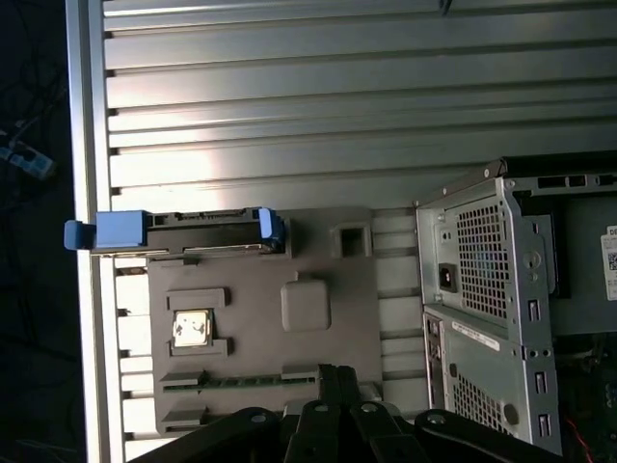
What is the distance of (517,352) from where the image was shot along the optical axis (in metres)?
0.205

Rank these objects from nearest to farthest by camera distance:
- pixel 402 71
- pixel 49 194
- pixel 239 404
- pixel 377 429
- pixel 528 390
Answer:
pixel 377 429 < pixel 528 390 < pixel 239 404 < pixel 402 71 < pixel 49 194

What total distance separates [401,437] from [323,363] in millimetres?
281

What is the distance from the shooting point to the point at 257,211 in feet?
0.721

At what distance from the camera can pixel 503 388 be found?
0.222 m

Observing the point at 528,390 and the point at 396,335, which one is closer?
the point at 528,390

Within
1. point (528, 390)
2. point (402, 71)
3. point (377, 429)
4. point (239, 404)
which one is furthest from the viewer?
point (402, 71)

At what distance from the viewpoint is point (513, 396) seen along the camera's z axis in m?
0.212

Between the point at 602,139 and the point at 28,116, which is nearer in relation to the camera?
the point at 602,139

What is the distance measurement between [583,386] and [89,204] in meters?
0.505

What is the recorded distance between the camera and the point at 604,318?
0.216 meters

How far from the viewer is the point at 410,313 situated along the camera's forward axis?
1.224 feet

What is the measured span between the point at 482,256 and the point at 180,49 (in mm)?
342

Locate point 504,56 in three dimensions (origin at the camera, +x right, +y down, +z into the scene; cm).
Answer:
(20.0, -18.4, 38.5)

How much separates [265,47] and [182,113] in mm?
106

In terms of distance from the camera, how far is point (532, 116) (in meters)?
0.383

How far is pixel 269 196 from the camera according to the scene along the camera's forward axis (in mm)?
377

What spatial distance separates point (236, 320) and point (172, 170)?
161 mm

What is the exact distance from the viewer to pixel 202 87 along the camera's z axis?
38.0 cm

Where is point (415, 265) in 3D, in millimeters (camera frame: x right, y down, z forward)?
(105, 29, 375)

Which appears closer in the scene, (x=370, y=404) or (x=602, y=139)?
(x=370, y=404)

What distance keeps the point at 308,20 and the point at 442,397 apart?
37.9 cm

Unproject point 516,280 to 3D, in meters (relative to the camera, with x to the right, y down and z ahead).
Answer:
(0.111, 0.023, 0.202)
